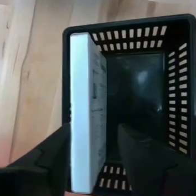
Could you work out how far sideways the hand needs to shift to line up with the black basket located at <180, 81>? Answer in cm. Use a full sentence.
The left-right offset of the black basket located at <180, 81> with respect to the end effector is 8.3 centimetres right.
Along the line the hand is pointing, how far ahead of the fingertips does the black basket located at <180, 81> lie? Answer in cm. Use a full sentence.
In the gripper's forward direction, the gap from the tips to the black basket located at <180, 81> measures 6.5 centimetres.
Find the gripper-frame vertical offset from the pointing axis to the black basket located at <180, 81>. Answer in cm. Use a full sentence.
In end-effector coordinates, the vertical delta from the gripper's pointing axis to the black basket located at <180, 81> is 1.5 centimetres up.
